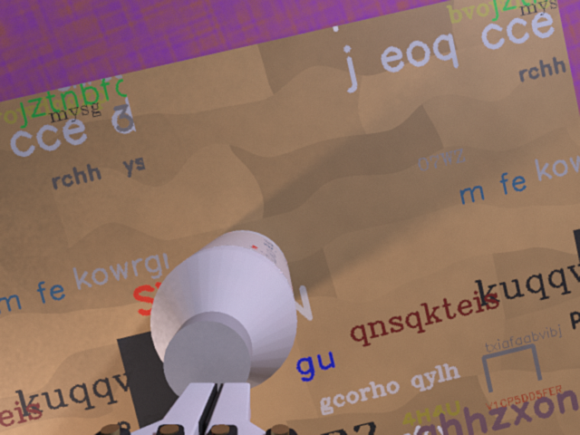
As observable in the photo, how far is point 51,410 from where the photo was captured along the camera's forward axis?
1.065 feet

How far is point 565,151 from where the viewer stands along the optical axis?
0.328m

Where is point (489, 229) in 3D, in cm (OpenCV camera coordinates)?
(14.6, 0.9, 32.9)

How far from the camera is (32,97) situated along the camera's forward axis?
1.031ft

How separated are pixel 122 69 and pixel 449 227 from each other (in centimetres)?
26.0

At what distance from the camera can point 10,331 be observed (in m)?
0.321

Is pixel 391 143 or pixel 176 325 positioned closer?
pixel 176 325

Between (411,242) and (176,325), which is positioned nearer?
(176,325)

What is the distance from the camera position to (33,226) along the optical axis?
318 millimetres

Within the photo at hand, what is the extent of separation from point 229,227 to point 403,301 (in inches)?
5.44

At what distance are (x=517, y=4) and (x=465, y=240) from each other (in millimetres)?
173

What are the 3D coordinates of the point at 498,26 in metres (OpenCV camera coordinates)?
(0.150, -0.137, 0.322)

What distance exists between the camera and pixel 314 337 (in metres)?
0.328

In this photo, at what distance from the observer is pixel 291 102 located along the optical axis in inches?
12.60

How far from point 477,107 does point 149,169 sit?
24.0cm

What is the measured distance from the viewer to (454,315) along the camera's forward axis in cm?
33.1

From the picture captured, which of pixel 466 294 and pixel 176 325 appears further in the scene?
pixel 466 294

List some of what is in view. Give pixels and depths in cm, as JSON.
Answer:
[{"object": "bottle", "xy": [234, 294], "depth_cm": 18.3}]
